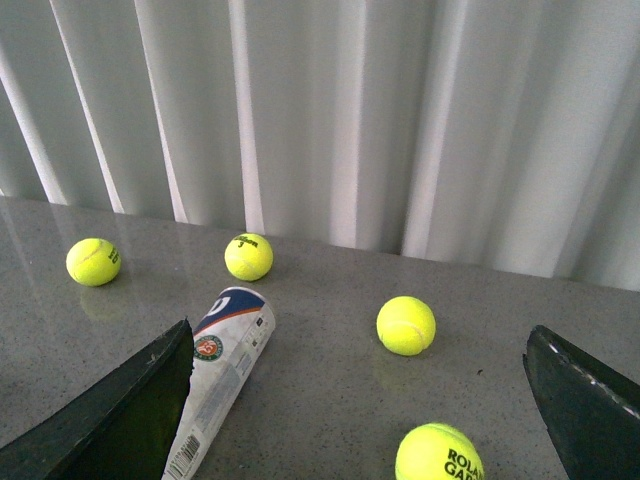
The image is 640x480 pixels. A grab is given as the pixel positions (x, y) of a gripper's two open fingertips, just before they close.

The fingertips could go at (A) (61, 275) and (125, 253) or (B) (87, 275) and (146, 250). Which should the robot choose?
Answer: A

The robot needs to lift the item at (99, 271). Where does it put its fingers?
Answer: [[67, 278], [119, 248]]

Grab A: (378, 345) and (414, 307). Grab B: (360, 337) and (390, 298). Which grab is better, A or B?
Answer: A

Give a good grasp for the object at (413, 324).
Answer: [[374, 337], [440, 323]]

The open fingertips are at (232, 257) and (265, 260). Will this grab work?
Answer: No

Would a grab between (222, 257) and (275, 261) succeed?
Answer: Yes

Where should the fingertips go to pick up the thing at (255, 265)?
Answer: [[220, 257], [277, 260]]

